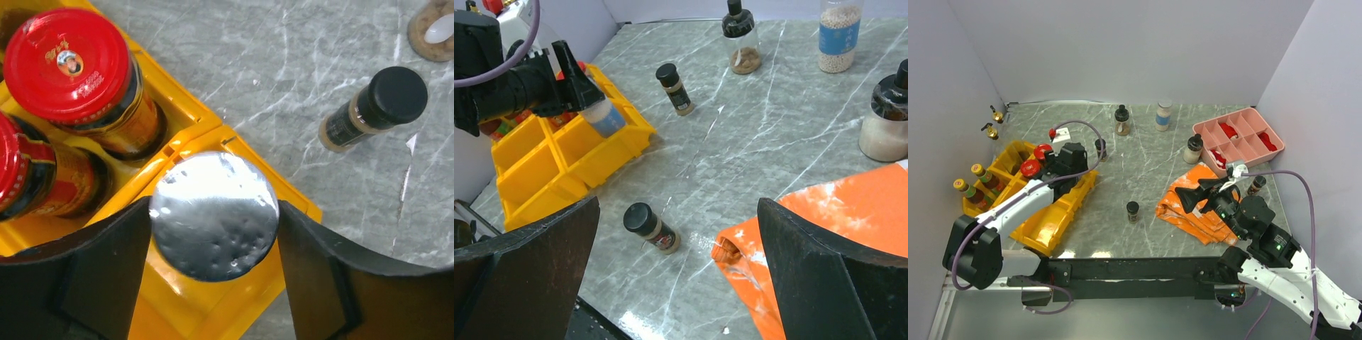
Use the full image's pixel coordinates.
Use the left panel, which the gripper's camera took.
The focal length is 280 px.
What does the silver-topped jar at (x=212, y=205) measure across?
6 cm
depth of the silver-topped jar at (x=212, y=205)
a) 35 cm
b) 21 cm
c) 60 cm
d) 12 cm
d
